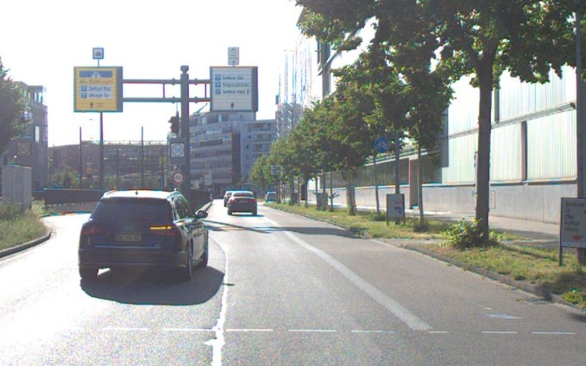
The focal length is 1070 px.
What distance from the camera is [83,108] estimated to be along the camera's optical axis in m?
55.9

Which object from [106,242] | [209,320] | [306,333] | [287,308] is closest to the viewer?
[306,333]

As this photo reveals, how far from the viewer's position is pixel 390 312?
14.0m

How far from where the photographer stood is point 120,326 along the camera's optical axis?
40.2 ft

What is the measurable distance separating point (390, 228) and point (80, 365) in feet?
94.2

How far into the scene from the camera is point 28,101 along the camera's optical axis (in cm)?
4557

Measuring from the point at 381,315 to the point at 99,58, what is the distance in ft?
147

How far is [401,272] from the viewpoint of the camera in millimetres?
20455

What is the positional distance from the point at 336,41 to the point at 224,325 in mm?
15084

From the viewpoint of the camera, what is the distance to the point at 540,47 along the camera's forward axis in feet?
75.2

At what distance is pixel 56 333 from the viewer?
38.2 ft

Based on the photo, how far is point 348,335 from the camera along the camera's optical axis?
11804 mm

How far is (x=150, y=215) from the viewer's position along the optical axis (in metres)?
16.7

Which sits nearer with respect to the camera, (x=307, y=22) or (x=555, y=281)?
(x=555, y=281)

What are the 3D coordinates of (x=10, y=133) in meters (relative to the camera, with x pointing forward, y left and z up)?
(45.15, 11.96, 2.00)

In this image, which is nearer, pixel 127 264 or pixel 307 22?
pixel 127 264

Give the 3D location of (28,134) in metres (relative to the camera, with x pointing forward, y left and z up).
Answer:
(45.18, 11.21, 1.97)

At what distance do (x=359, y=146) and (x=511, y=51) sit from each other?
2383 centimetres

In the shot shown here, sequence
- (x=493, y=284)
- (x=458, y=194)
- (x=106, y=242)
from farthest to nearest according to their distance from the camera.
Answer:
1. (x=458, y=194)
2. (x=493, y=284)
3. (x=106, y=242)

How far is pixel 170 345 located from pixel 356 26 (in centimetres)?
1736

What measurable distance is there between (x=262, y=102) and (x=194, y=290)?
4010cm

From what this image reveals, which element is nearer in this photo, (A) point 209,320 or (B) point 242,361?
(B) point 242,361

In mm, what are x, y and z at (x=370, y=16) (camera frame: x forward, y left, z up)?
(22494, -1640, 3361)
